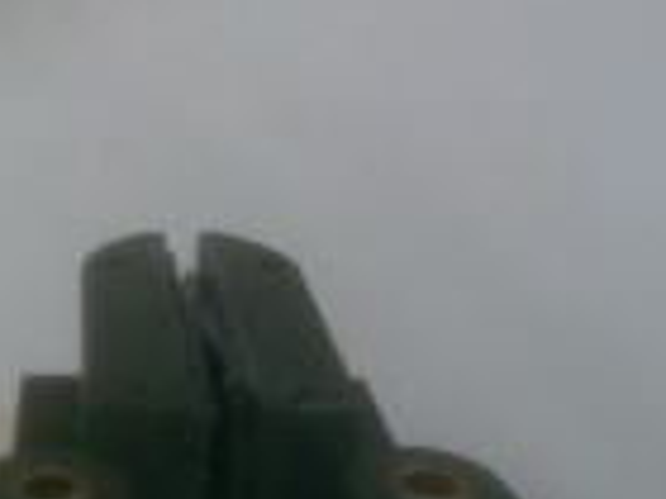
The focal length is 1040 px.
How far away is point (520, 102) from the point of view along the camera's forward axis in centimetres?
24.9

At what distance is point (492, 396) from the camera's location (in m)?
0.20

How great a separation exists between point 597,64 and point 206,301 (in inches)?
7.43

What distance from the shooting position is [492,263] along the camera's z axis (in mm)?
222

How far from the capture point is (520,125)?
0.801ft

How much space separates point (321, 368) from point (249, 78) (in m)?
0.17

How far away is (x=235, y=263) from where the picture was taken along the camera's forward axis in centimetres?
9.3

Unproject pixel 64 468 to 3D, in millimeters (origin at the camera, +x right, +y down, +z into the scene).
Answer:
(-19, 15, 70)

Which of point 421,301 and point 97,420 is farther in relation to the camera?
point 421,301

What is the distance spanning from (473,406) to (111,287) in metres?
0.12

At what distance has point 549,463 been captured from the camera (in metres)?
0.20

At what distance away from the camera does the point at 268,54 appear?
247mm

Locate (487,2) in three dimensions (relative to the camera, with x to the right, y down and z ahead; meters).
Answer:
(0.036, -0.060, 0.267)

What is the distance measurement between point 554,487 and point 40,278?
0.10 metres

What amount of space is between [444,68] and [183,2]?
0.06 meters

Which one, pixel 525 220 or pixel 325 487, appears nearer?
pixel 325 487

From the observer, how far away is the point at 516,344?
212mm

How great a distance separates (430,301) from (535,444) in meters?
0.03

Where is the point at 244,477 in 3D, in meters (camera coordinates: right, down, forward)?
(-0.007, 0.017, 0.077)

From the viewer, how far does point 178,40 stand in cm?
24.5
